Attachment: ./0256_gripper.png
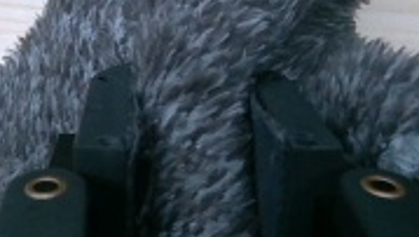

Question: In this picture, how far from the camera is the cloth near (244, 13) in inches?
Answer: 3.6 inches

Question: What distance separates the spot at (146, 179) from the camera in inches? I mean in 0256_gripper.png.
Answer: 3.5 inches

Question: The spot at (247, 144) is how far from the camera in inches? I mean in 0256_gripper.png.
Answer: 3.6 inches

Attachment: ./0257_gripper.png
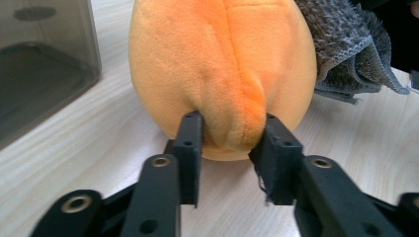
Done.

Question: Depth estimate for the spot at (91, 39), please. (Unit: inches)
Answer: 7.1 inches

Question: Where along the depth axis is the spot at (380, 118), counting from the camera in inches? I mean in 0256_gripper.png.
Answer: 4.0 inches

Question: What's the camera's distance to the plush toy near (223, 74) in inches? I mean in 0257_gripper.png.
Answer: 3.4 inches

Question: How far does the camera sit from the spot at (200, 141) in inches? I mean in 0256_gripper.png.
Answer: 3.5 inches

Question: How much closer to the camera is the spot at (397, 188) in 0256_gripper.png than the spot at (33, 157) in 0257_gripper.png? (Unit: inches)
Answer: 3.0 inches

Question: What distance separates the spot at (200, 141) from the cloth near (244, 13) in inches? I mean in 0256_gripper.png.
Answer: 1.0 inches

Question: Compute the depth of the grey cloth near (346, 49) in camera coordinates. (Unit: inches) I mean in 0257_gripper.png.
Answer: 5.3 inches

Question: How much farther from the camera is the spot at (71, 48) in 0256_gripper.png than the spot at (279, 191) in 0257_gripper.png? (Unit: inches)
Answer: 1.3 inches

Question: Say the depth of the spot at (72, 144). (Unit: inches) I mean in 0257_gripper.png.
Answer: 6.3 inches

